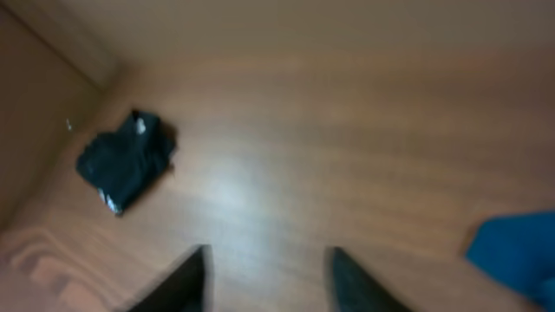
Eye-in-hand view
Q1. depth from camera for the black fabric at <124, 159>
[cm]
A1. approximately 61.3 cm

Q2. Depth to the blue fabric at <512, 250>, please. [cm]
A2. approximately 33.8 cm

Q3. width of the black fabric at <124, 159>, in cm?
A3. approximately 19.5 cm

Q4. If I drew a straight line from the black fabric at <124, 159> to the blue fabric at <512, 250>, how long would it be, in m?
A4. approximately 0.684 m

